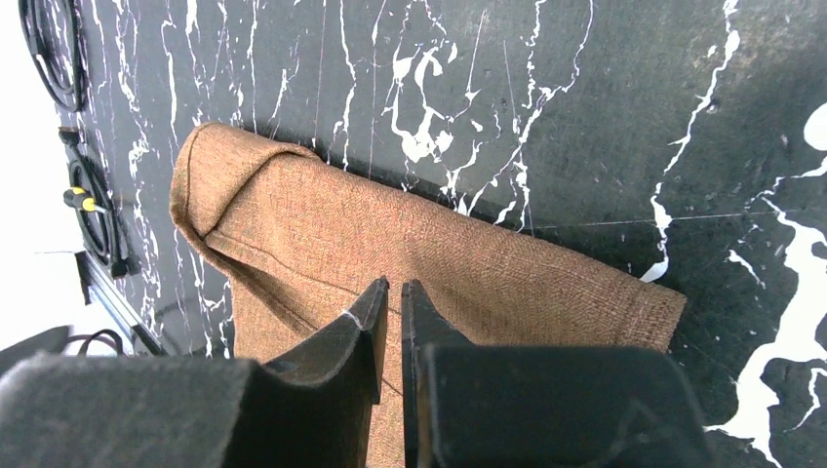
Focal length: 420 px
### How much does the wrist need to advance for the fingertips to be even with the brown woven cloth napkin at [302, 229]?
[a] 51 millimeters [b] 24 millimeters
a

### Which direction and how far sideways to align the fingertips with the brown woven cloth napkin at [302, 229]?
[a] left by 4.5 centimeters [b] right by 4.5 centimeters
a

